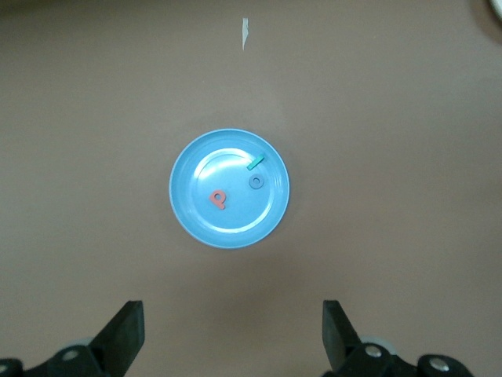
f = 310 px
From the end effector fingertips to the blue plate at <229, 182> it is 36.5 cm.
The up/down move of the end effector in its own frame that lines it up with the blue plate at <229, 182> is 4.7 cm up.
